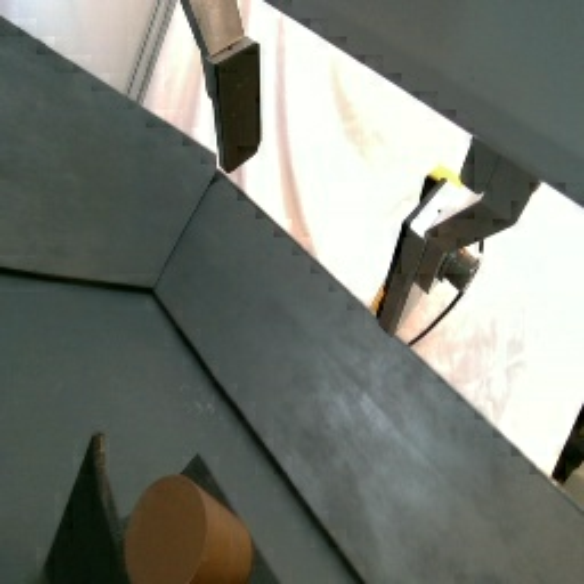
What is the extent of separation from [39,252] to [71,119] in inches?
5.19

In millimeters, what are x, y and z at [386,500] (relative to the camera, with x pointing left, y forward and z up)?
(-105, 367, -160)

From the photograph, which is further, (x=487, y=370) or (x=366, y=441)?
(x=487, y=370)

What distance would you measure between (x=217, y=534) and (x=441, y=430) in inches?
12.17

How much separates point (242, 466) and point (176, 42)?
2.650 feet

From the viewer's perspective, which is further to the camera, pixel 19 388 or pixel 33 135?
pixel 33 135

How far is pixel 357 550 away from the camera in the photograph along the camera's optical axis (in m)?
0.345

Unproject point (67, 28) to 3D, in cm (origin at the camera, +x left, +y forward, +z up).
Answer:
(49.8, 80.9, 45.7)

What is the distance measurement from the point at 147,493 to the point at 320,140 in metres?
0.587

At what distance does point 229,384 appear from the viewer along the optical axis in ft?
1.424

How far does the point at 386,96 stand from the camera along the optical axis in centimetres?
61.8

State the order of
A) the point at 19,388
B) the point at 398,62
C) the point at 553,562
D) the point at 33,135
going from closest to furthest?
the point at 398,62 → the point at 19,388 → the point at 553,562 → the point at 33,135

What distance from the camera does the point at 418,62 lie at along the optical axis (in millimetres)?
73

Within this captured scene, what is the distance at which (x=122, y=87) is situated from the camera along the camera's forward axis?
2.992ft

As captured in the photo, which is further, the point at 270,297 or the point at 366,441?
the point at 270,297

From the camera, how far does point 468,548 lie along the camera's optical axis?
344 millimetres

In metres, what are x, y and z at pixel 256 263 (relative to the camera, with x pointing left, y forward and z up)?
(0.042, 0.532, 0.035)

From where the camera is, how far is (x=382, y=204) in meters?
0.605

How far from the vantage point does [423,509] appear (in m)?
0.362

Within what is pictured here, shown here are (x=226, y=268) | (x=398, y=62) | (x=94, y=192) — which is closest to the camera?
(x=398, y=62)

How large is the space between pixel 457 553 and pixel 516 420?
0.149 m

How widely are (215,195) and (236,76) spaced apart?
1.631 feet

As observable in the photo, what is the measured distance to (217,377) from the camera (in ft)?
1.442
